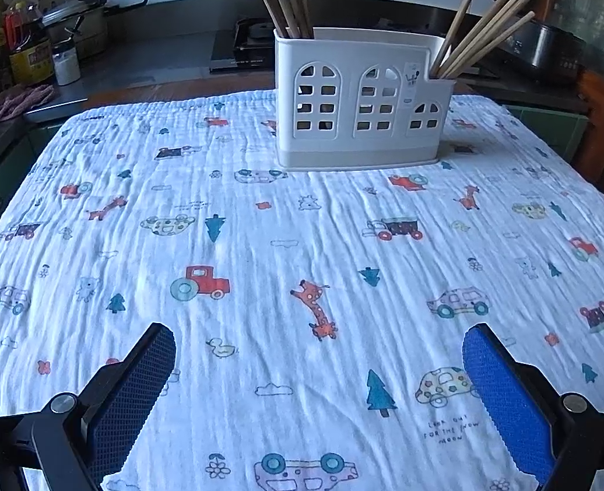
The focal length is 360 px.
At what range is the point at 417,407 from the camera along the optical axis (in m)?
0.196

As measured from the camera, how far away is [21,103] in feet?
1.800

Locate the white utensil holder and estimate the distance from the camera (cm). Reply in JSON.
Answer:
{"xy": [362, 106], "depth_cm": 33.1}

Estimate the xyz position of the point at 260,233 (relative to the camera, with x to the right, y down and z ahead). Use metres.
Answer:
(-0.035, -0.010, 0.302)

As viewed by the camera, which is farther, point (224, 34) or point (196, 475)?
point (224, 34)

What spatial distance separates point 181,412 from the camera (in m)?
0.191

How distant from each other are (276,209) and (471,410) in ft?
0.757

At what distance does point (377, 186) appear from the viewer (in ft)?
1.180

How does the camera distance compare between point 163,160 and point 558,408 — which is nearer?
point 558,408

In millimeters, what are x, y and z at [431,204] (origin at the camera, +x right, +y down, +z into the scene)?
(127, -40, 337)

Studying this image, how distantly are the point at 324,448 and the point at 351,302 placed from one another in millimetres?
108

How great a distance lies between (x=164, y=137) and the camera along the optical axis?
427mm

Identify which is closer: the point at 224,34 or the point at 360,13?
the point at 224,34

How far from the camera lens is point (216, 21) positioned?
946mm

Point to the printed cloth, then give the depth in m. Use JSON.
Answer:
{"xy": [257, 258], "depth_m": 0.284}

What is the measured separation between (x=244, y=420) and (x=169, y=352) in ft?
0.366

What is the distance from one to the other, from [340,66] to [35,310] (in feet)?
1.116

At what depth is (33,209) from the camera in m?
0.324

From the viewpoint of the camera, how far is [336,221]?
0.315 m
